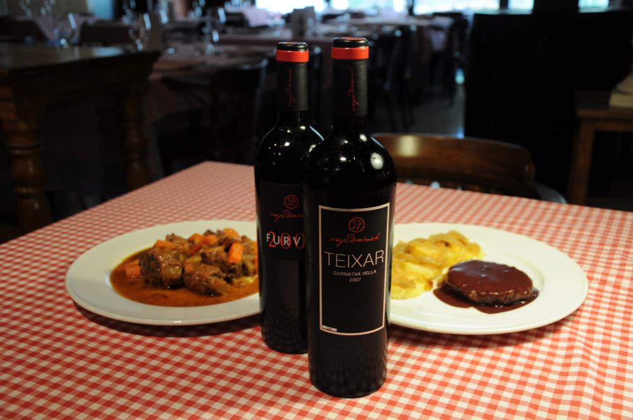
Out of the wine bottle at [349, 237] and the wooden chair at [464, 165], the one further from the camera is the wooden chair.
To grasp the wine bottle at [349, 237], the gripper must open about 0.076 m.
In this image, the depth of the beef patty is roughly 1.000 m.
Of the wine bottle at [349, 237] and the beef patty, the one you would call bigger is the wine bottle.
